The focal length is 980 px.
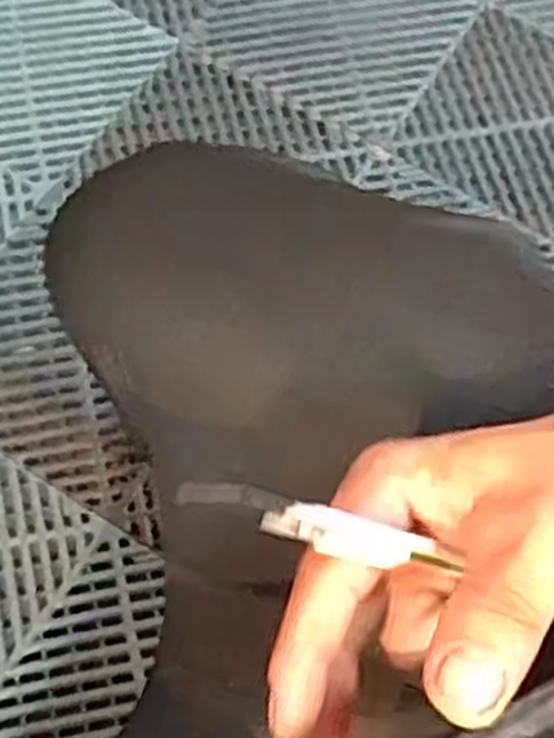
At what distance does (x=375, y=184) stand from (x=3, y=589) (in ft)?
1.47

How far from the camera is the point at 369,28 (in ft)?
2.94

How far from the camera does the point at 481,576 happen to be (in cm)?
26.4

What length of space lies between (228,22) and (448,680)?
0.75 meters

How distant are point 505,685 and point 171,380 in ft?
0.67

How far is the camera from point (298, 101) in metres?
0.86

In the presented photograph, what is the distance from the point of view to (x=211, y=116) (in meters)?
0.84

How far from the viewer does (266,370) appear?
1.306 feet

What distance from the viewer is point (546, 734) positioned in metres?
0.27

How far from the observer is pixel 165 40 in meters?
0.87

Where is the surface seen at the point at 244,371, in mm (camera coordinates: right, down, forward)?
(-14, 1, 400)

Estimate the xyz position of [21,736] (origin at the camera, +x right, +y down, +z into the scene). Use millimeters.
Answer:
(-167, 240, 615)

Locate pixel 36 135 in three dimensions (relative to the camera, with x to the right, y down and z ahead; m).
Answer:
(-0.200, -0.193, 0.810)

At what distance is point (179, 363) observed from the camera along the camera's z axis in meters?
0.41

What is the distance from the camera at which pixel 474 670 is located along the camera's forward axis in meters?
0.25

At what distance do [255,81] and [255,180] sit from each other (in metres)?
0.44
